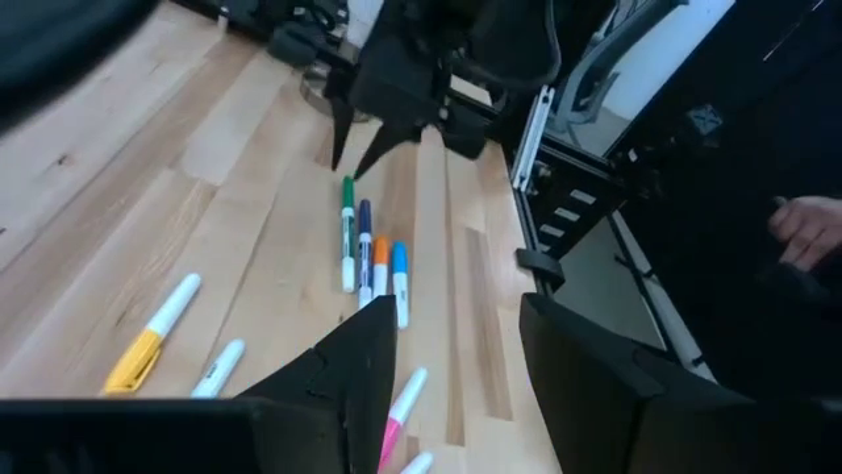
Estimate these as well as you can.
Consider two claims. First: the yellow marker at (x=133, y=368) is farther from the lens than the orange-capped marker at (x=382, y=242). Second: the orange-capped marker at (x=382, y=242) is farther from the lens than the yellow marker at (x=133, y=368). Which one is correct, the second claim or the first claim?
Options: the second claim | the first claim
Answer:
the second claim
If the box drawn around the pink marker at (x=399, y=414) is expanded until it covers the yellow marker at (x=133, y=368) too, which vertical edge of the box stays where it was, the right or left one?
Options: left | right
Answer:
right
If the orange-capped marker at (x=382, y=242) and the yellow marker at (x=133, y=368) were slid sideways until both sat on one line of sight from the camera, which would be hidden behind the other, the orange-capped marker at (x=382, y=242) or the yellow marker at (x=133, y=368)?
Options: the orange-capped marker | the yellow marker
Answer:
the orange-capped marker
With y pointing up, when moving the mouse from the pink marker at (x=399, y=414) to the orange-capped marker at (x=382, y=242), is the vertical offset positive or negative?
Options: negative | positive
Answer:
positive
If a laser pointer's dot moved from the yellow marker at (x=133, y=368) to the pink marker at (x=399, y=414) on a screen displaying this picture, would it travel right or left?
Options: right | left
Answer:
right
